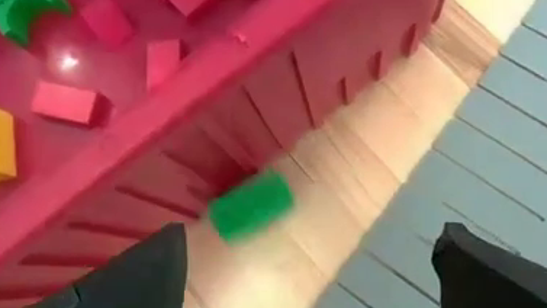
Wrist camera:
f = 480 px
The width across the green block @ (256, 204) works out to four centimetres.
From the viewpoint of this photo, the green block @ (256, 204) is thirty-six centimetres away.
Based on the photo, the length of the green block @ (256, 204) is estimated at seven centimetres.
